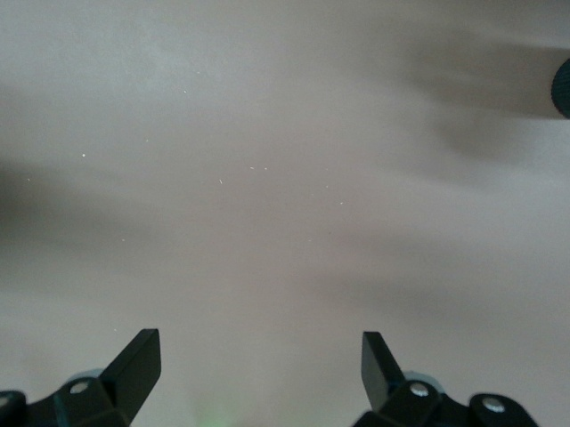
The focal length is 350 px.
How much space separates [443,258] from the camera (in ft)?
1.848

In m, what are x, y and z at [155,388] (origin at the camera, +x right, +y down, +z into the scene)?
(-0.248, 0.326, 0.642)

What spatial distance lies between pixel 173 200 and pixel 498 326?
59.1 cm

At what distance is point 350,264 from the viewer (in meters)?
0.570

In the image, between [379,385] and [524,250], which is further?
[524,250]

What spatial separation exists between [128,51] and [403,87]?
40.5 cm

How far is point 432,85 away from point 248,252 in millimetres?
379

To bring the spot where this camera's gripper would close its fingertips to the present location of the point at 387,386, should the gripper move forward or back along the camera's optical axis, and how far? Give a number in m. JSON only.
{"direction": "back", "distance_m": 0.050}

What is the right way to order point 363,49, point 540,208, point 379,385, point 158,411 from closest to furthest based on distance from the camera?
point 379,385 → point 363,49 → point 540,208 → point 158,411

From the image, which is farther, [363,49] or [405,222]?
[405,222]

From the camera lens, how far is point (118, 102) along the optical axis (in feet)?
1.693

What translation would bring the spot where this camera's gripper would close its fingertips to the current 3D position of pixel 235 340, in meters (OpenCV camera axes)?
(-0.081, 0.163, 0.448)

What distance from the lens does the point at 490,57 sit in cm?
48.6

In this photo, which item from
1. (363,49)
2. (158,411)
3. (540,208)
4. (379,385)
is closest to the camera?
(379,385)

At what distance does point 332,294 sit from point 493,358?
1.032 feet

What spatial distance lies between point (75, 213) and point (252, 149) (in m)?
0.312

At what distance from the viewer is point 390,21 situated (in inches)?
18.86

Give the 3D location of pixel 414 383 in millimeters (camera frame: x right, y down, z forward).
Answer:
(40, 53, 107)

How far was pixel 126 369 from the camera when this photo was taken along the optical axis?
11.8 centimetres

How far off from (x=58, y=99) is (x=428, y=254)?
2.061ft

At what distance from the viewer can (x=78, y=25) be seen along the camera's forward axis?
1.611 ft

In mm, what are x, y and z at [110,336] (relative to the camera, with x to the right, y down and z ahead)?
(-318, 220, 616)

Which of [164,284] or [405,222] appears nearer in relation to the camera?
[405,222]

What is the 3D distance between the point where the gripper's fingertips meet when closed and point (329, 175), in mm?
397

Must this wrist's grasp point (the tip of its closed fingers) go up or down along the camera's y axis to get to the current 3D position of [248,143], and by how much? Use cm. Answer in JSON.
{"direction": "up", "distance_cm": 16.9}

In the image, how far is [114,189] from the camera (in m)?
0.549

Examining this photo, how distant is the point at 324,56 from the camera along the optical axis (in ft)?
1.616
